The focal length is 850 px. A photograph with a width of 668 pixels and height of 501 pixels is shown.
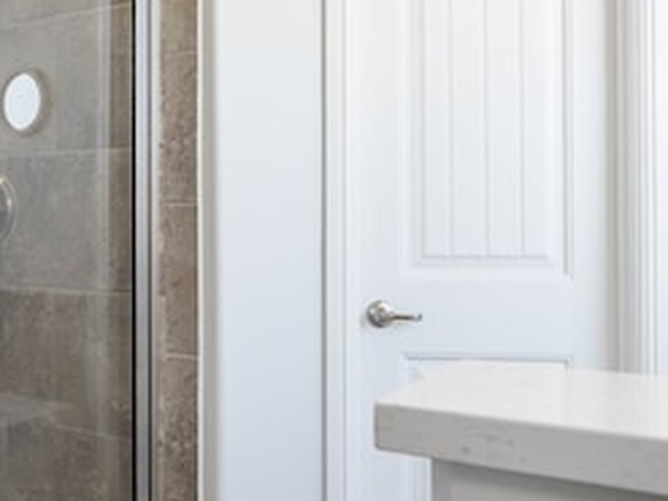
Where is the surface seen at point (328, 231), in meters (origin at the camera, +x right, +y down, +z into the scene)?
(-0.02, -0.05, 2.12)

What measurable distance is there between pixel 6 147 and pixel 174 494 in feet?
2.59

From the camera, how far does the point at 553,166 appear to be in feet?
7.33

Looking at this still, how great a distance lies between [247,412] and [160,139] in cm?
61

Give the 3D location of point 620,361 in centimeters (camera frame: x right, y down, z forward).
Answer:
(67, 27, 221)

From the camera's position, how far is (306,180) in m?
2.07

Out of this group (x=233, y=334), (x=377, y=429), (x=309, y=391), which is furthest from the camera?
(x=309, y=391)

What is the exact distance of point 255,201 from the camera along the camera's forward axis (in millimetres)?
1834

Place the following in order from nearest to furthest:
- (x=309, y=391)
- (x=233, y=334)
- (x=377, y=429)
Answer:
(x=377, y=429) → (x=233, y=334) → (x=309, y=391)

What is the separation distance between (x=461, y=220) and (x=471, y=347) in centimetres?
32

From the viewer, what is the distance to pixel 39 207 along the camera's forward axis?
159 centimetres

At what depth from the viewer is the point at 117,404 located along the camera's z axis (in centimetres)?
173

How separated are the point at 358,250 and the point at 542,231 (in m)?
0.46

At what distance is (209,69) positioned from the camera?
5.60ft

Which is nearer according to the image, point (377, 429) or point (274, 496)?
point (377, 429)

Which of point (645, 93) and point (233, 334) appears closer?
point (233, 334)

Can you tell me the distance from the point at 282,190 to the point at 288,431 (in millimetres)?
553

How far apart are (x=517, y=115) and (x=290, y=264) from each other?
71cm

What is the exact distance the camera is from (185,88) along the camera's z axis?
5.68 feet

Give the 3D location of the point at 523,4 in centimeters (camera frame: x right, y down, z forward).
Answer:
(46, -61, 223)

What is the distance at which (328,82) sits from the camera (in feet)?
6.98

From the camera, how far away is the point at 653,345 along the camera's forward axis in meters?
2.15
